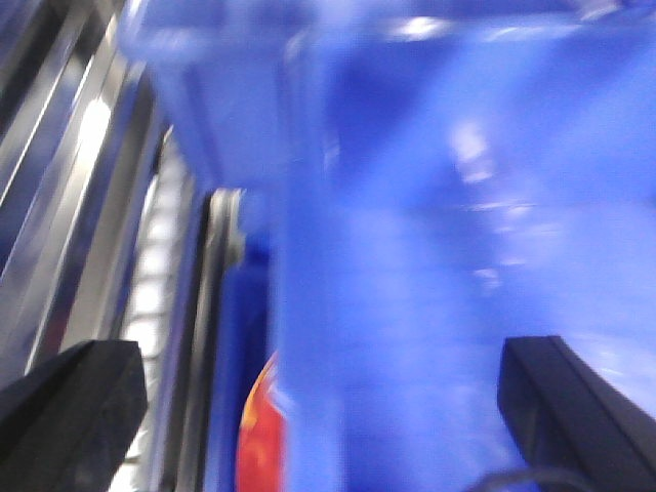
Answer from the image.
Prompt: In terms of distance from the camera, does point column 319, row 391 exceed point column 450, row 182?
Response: nope

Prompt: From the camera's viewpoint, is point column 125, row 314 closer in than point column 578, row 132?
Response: nope

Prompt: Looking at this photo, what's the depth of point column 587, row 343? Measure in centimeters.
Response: It's 36.2 centimetres away.

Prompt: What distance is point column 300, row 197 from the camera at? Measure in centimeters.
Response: That's 23.1 centimetres.

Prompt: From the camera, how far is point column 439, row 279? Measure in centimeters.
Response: The camera is 39.1 centimetres from point column 439, row 279.

